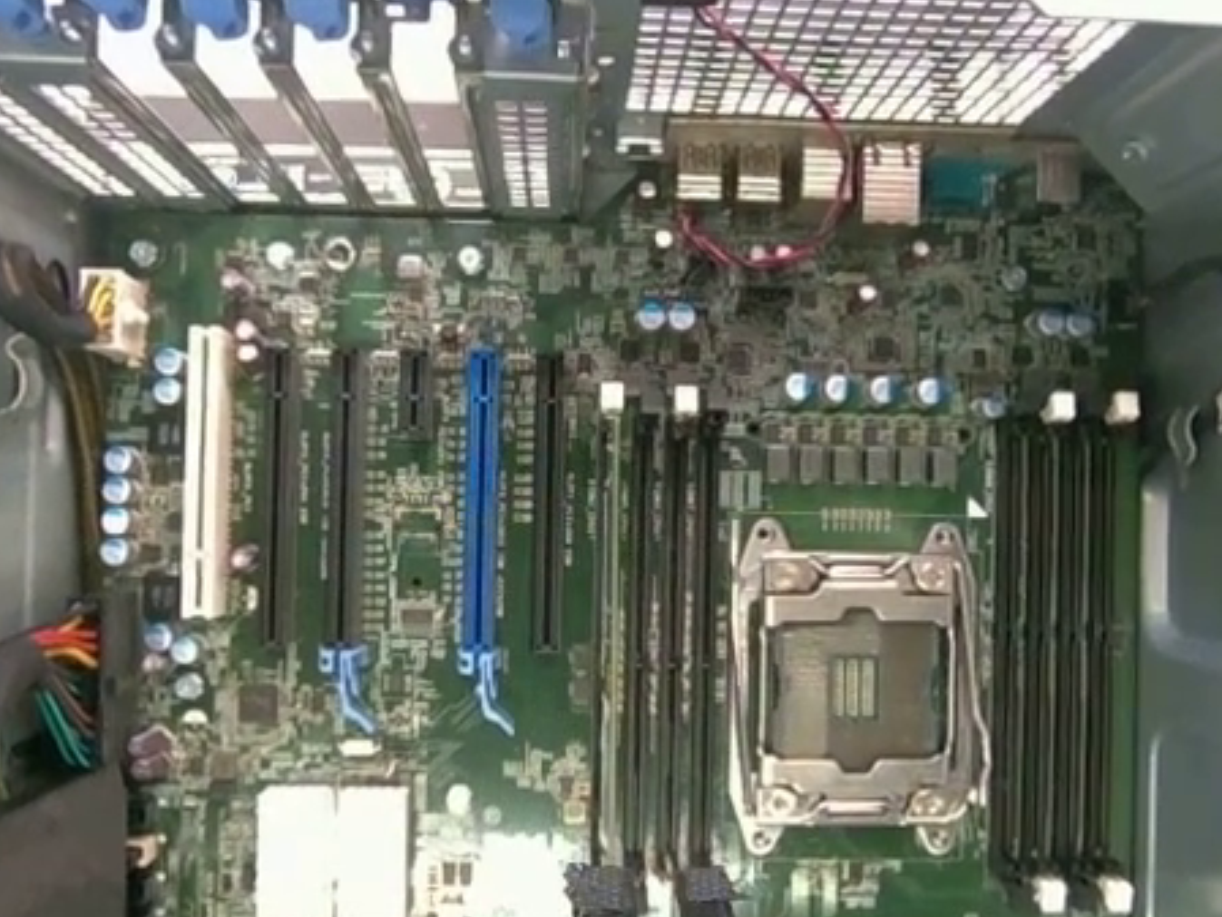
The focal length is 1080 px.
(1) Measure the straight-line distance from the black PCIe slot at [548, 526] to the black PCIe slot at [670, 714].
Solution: 6.9 cm.
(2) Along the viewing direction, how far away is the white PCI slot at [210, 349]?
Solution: 31.5 cm.
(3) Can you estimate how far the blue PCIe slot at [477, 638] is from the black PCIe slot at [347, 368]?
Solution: 9.1 cm.
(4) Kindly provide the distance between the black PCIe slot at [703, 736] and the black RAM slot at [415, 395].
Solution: 13.7 cm.
